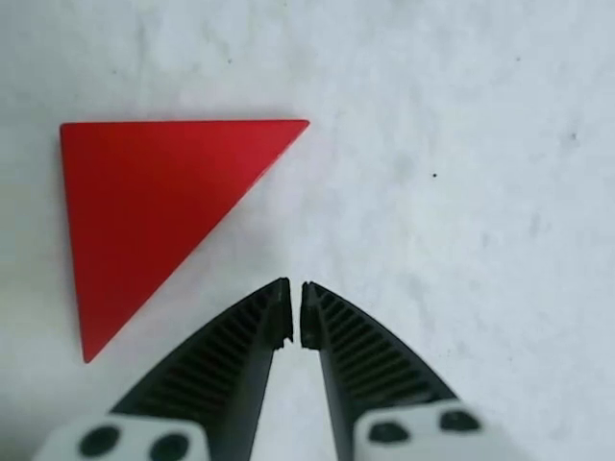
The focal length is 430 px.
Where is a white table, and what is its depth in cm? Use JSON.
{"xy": [461, 144], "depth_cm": 14.5}
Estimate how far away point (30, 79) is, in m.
0.124
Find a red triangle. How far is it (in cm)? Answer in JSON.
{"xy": [135, 206], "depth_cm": 12.6}
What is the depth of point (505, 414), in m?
0.160
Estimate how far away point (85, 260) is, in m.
0.125
